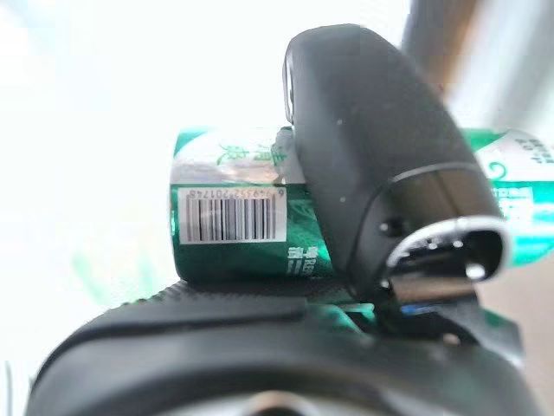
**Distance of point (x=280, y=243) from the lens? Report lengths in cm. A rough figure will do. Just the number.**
7

